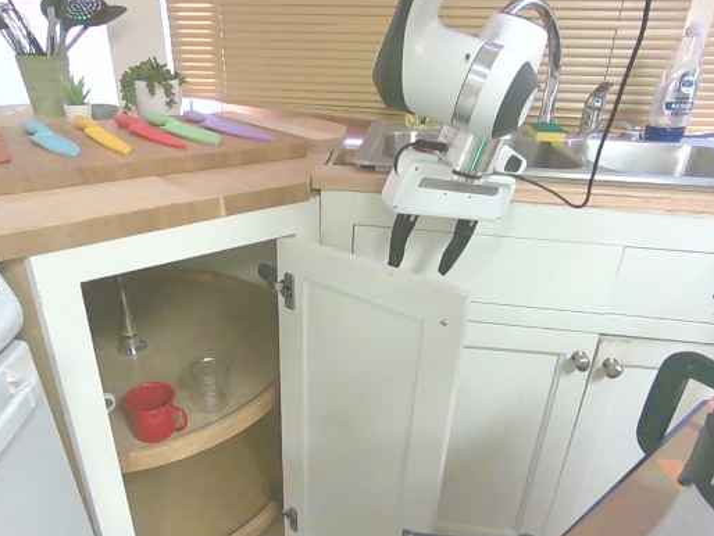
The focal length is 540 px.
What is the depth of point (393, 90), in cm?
60.1
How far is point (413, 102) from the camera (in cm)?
60.2
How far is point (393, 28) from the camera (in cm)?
56.9
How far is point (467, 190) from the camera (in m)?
0.736
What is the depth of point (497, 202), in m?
0.770
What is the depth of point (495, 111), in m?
0.565
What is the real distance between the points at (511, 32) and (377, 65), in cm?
15.1
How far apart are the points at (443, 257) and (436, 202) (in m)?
0.122
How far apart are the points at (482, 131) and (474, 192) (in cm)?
15.7
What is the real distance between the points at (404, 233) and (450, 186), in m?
0.087
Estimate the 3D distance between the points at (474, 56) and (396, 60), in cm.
8.1
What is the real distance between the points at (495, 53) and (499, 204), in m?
0.256
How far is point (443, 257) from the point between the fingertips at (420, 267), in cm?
4.3
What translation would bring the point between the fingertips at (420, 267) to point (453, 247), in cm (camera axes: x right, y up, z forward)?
4.8, 2.9, -0.7
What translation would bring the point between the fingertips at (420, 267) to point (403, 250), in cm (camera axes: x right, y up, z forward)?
-3.2, 2.0, -4.8
